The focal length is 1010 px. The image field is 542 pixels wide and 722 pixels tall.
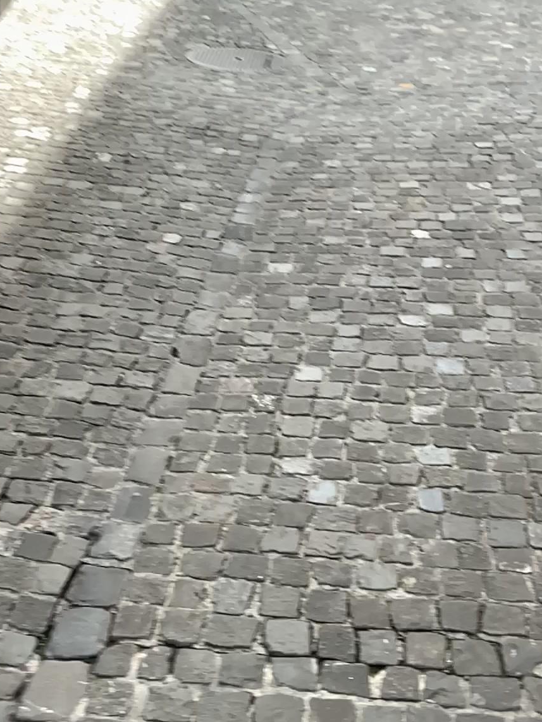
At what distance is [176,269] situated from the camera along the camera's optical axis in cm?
385

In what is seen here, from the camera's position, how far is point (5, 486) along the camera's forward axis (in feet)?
8.43

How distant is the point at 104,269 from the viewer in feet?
12.5

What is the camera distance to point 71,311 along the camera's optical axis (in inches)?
137

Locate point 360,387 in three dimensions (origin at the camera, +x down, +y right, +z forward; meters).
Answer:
(0.08, 0.27, 3.07)

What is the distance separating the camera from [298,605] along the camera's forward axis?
87.6 inches

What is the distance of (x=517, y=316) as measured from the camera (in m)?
3.49

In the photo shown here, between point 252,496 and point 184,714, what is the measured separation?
2.39 feet

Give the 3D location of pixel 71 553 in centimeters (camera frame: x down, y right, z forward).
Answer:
(45, -47, 236)

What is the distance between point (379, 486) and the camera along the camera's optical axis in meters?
2.62

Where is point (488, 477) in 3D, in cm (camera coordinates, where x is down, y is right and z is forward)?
(31, 57, 265)

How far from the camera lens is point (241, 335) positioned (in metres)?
3.39

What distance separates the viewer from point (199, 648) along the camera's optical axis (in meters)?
2.11

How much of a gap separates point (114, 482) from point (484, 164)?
3.04m
